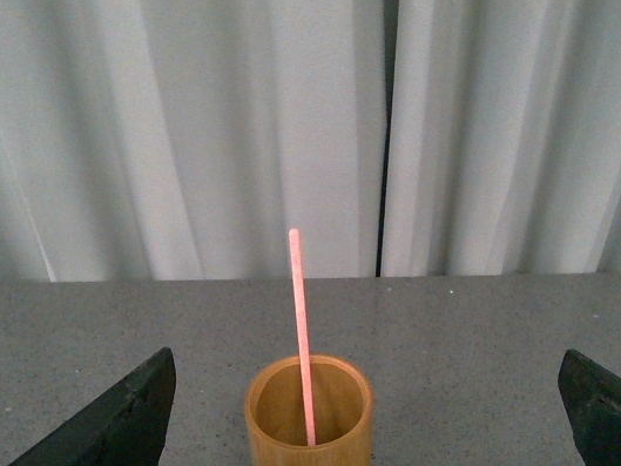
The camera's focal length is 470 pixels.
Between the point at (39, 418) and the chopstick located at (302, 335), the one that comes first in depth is the chopstick located at (302, 335).
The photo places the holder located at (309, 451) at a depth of 10 in.
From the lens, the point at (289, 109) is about 22 in away.
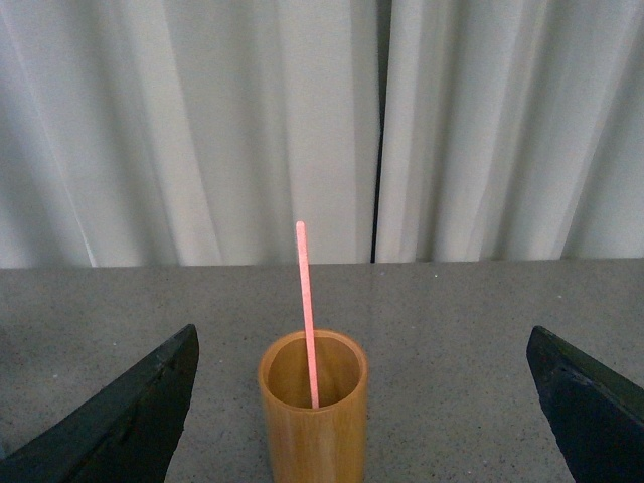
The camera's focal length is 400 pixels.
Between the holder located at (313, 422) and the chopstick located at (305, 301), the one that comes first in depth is the holder.
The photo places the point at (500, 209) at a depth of 25 in.
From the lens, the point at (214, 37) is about 19 in away.
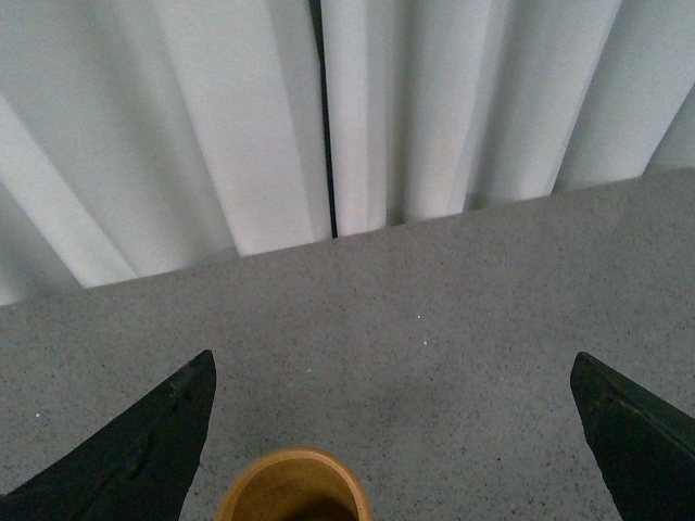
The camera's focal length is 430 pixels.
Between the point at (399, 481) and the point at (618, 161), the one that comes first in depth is the point at (399, 481).
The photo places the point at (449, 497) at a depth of 13 in.
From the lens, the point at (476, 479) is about 13 in away.
